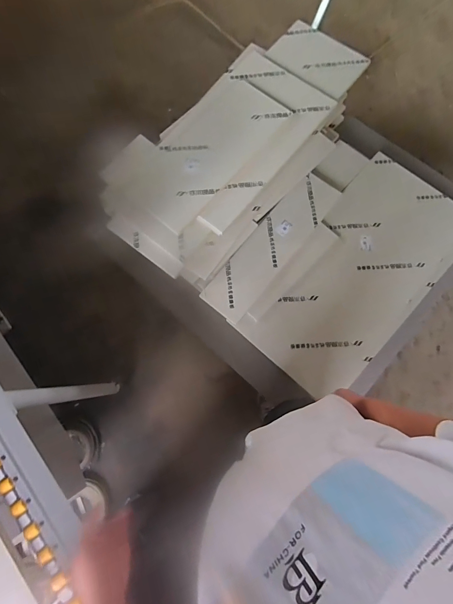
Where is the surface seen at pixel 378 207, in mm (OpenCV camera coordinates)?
(563, -348, 1172)

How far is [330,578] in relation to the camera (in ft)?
0.711

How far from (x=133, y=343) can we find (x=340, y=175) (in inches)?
46.92

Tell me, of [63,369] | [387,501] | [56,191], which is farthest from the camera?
[56,191]

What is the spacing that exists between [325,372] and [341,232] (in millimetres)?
511

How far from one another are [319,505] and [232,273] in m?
0.871

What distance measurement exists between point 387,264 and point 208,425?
1.001 metres

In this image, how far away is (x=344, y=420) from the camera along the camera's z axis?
0.590 m

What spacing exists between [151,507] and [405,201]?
1.575 metres

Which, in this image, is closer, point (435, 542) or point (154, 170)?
point (435, 542)

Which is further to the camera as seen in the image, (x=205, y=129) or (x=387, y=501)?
(x=205, y=129)

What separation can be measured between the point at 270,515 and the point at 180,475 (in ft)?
3.821

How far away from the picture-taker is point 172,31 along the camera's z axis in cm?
215.1

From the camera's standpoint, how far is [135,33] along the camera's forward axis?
7.125 ft

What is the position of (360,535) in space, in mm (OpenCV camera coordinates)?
(96, 166, 226)

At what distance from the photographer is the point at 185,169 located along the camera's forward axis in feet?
3.315

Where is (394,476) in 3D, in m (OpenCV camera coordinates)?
(0.134, 0.139, 0.252)

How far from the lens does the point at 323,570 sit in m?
0.224

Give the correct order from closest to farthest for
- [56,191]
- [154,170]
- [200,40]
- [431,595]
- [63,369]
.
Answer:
1. [431,595]
2. [154,170]
3. [63,369]
4. [56,191]
5. [200,40]

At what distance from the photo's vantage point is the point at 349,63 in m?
1.098

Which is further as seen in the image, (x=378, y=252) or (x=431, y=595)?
(x=378, y=252)

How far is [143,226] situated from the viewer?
1.014 metres

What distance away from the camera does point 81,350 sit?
1607mm
